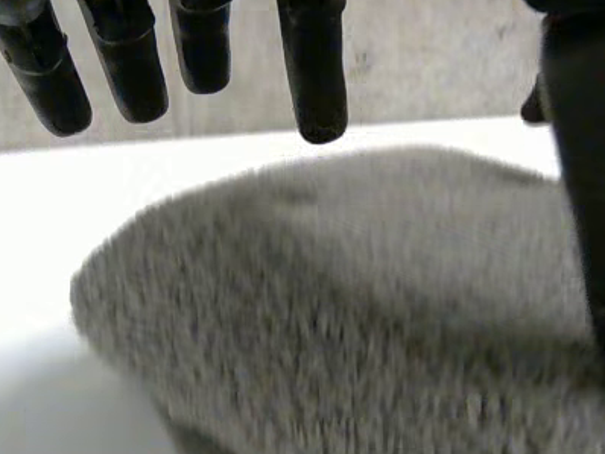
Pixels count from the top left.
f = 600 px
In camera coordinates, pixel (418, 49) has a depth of 73 cm.
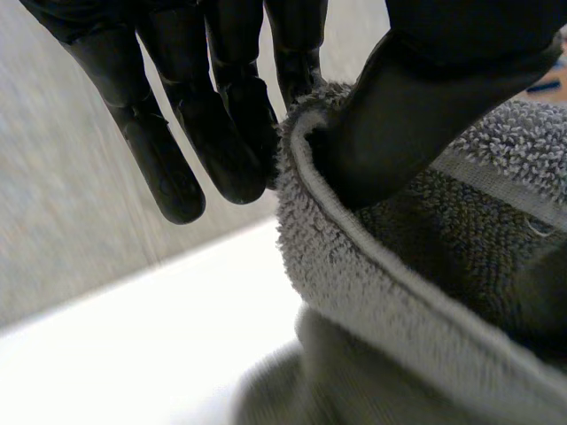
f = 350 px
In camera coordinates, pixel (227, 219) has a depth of 67 cm.
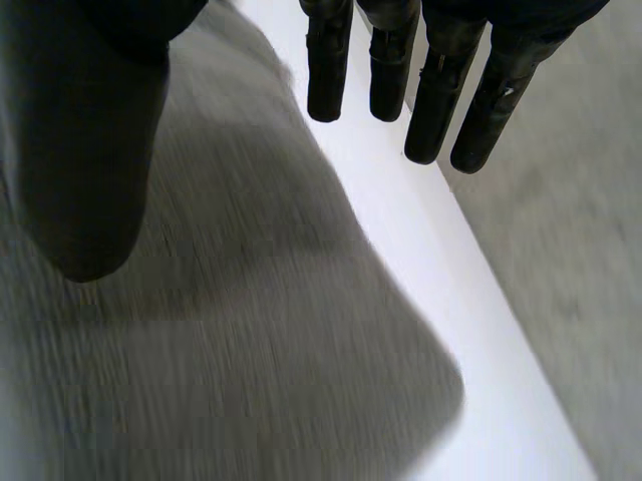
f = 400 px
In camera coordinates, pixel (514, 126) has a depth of 57 cm.
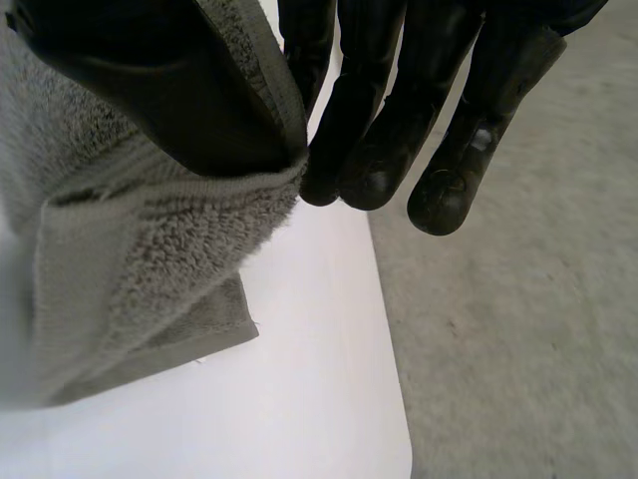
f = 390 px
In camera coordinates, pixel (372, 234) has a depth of 71 cm.
